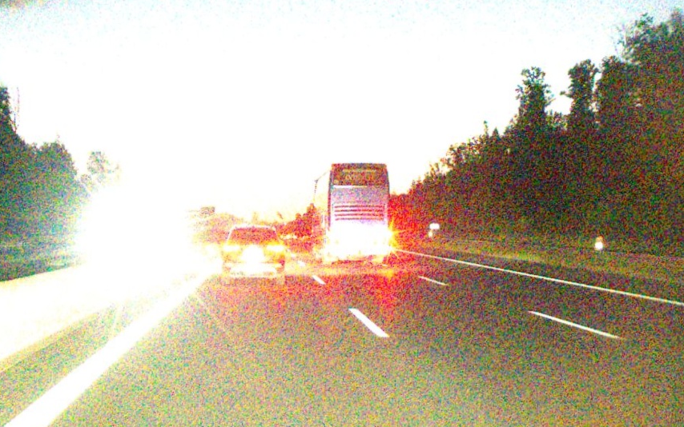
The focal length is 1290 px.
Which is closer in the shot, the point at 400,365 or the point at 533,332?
the point at 400,365

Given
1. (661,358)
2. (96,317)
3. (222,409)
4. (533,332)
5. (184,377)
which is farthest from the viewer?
(96,317)

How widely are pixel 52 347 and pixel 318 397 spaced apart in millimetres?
5443

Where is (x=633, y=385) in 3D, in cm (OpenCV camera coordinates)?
(290, 164, 1301)

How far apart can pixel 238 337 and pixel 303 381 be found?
5307mm

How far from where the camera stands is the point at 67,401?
11117 millimetres

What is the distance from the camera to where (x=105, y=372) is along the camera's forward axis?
1333 centimetres

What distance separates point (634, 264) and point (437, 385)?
1341 inches

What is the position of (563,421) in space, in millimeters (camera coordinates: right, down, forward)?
(1761, 1584, 10389)

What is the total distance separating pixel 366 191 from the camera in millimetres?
51116

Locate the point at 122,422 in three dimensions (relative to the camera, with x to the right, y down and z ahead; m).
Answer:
(-1.69, 1.55, 9.92)

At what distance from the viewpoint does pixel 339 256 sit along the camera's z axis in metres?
52.4

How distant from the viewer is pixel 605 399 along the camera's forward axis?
38.9 ft

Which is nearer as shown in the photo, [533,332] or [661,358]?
[661,358]

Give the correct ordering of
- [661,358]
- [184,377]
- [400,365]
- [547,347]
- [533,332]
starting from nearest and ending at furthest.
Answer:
[184,377] → [400,365] → [661,358] → [547,347] → [533,332]

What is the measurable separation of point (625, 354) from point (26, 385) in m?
7.72

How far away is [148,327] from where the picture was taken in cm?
1945

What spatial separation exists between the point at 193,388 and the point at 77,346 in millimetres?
4608

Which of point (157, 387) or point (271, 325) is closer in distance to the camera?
point (157, 387)

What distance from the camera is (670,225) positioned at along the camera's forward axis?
2439 inches

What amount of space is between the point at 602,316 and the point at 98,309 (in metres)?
9.16

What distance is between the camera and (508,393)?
12308 mm

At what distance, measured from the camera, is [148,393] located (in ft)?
38.5
